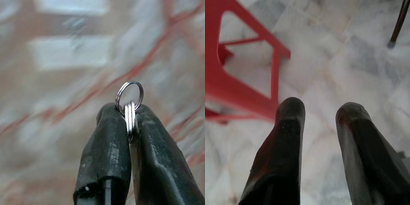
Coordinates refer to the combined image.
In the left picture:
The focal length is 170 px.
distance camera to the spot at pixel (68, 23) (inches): 7
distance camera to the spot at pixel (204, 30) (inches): 8
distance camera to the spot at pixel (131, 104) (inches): 4
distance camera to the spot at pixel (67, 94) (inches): 8
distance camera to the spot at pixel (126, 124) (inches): 3
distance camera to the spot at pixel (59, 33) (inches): 7
